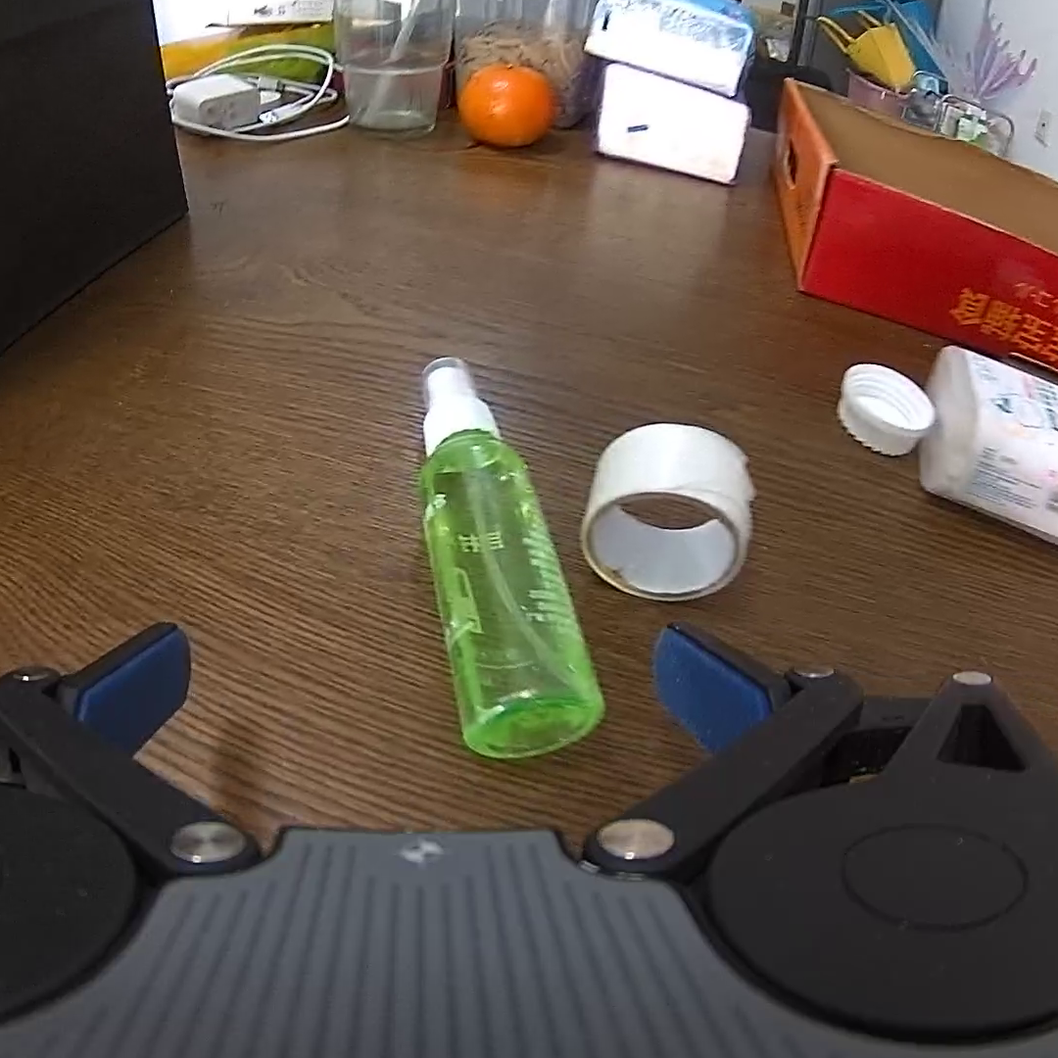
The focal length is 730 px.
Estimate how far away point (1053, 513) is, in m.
0.19
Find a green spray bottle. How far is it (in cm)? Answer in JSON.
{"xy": [528, 695], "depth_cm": 14.6}
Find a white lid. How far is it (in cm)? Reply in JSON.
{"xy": [888, 411], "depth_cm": 24.1}
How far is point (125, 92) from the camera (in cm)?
30.4
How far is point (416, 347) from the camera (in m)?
0.29
